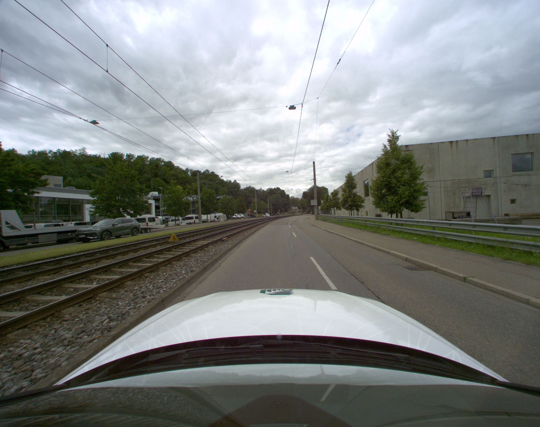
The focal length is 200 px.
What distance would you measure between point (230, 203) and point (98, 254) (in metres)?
52.2

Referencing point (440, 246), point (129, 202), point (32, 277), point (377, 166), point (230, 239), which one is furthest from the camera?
point (129, 202)

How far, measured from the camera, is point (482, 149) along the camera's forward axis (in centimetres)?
1865

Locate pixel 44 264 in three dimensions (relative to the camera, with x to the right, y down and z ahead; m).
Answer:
(-7.97, 1.80, 7.01)

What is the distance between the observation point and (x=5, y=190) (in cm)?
1499

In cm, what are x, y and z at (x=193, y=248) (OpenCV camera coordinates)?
(-396, 172, 990)

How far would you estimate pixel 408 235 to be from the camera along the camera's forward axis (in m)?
10.3

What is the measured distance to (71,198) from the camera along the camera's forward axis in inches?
1263

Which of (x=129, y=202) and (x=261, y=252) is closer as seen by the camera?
(x=261, y=252)

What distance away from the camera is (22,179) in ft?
50.6

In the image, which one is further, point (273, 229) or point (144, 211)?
point (144, 211)

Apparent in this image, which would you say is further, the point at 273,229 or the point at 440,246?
the point at 273,229

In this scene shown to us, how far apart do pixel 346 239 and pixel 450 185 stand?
588 inches

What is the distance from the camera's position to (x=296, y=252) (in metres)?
7.90

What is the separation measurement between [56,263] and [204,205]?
4215 cm

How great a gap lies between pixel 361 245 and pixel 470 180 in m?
17.8

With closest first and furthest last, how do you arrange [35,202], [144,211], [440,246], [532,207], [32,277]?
[32,277]
[440,246]
[35,202]
[532,207]
[144,211]

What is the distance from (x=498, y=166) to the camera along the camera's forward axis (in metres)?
18.5

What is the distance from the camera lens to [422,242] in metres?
8.50

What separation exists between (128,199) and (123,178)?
12.4 ft

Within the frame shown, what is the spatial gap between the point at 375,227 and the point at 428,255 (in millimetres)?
8770

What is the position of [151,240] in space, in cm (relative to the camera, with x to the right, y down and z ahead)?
(-778, 177, 1286)

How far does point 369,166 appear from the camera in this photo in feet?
90.7
